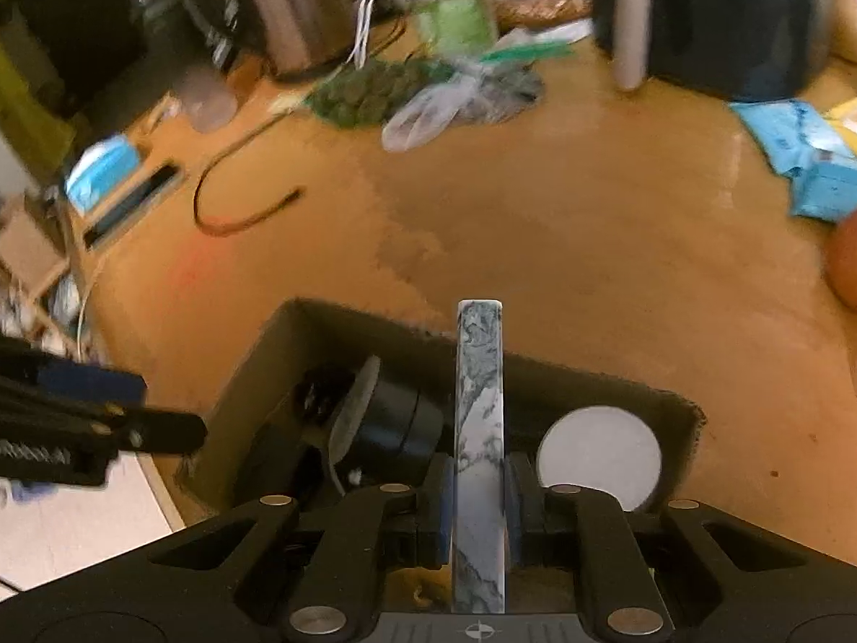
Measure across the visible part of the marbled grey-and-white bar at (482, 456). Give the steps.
Real span ≈ 1.2 cm
Edge pixels: (456, 456), (503, 456)
Apparent span = 503 - 456 = 47 px
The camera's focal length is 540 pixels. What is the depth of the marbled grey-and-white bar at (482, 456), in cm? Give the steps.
Depth = focal length × real span / apparent span = 540 × 1.2 / 47 = 13.8 cm
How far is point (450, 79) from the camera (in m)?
0.510
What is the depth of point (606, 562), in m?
0.070
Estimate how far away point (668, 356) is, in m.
0.317
